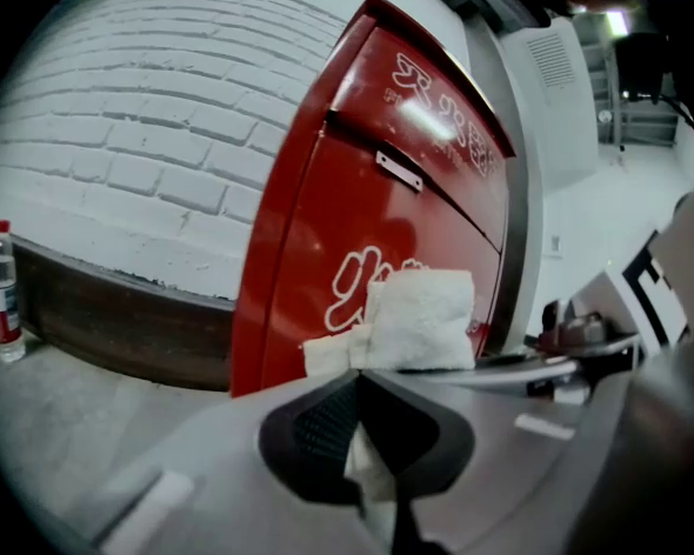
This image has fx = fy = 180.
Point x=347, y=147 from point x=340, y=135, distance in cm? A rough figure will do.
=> Approx. 1 cm
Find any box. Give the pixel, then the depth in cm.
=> x=355, y=196, 10 cm
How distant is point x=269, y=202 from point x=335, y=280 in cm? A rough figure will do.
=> Approx. 6 cm
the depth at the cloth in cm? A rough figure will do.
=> Approx. 9 cm
